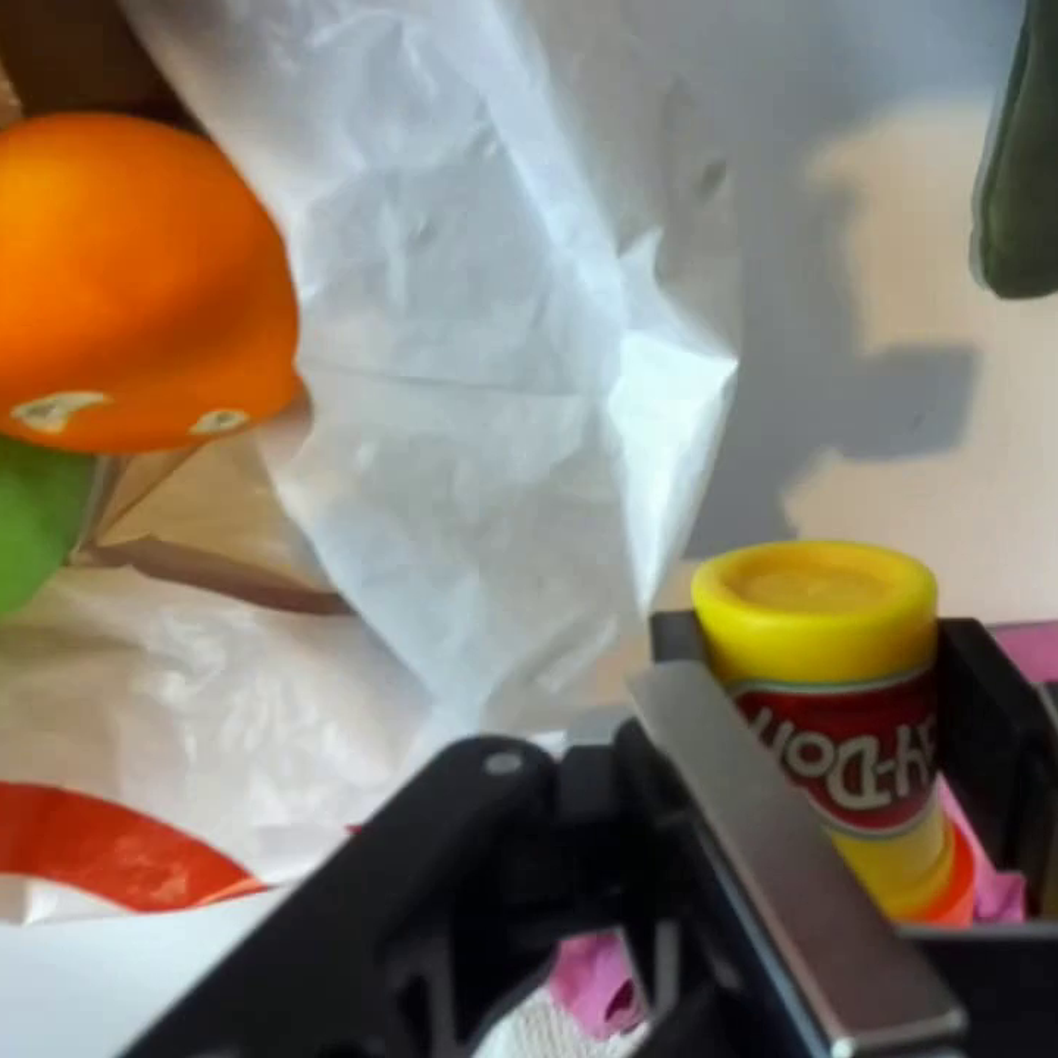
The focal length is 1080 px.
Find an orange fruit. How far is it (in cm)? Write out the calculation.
Position in the image: (100, 313)
Opposite edges: (85, 114), (109, 451)
Span in pixels = √((109 − 85)² + (451 − 114)²) = 338 px
Actual span ≈ 6.5 cm
Depth = focal length × actual span / span in pixels = 1080 × 6.5 / 338 = 20.8 cm
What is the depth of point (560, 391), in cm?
21.4
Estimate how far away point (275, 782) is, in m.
0.269
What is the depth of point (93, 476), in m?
0.251
